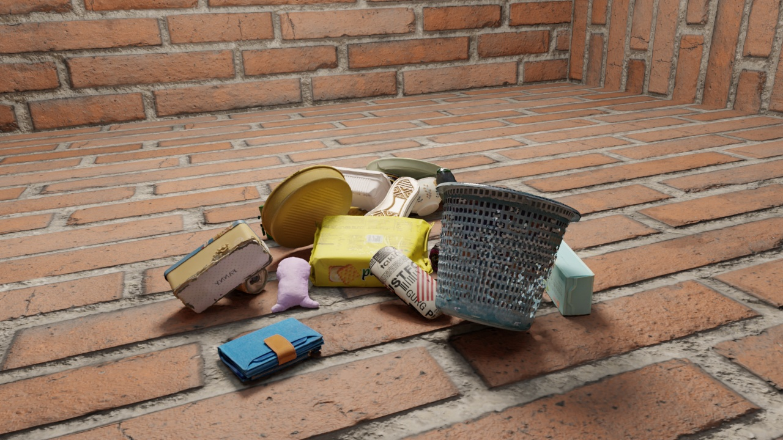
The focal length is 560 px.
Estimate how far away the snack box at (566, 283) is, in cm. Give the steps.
Edges: (568, 245), (561, 314)
Physical span ≈ 12.4 cm
Span in the image = √((568 − 561)² + (314 − 245)²) = 69 px
Distance = focal length × physical span ÷ span in the image = 560 × 12.4 ÷ 69 = 100.6 cm
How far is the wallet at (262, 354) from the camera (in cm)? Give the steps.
Edges: (228, 366), (316, 331)
Physical span ≈ 14.3 cm
Span in the image = √((316 − 228)² + (366 − 331)²) = 95 px
Distance = focal length × physical span ÷ span in the image = 560 × 14.3 ÷ 95 = 84.3 cm
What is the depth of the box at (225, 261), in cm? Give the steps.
Edges: (175, 296), (260, 238)
Physical span ≈ 18.0 cm
Span in the image = √((260 − 175)² + (296 − 238)²) = 103 px
Distance = focal length × physical span ÷ span in the image = 560 × 18.0 ÷ 103 = 97.9 cm
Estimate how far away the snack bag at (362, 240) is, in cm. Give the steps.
Edges: (311, 251), (428, 251)
Physical span ≈ 22.8 cm
Span in the image = 428 − 311 = 117 px
Distance = focal length × physical span ÷ span in the image = 560 × 22.8 ÷ 117 = 109.1 cm
